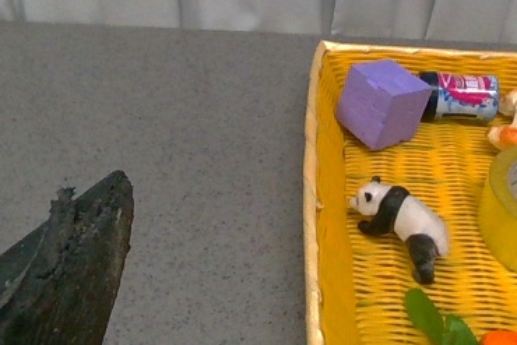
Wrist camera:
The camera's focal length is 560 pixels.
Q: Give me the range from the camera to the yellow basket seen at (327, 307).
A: From where the picture was taken, the yellow basket seen at (327, 307) is about 32.3cm away.
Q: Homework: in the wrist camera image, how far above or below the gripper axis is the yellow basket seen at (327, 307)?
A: The up/down offset of the yellow basket seen at (327, 307) from the tool axis, in the tool frame, is 20.4cm down.
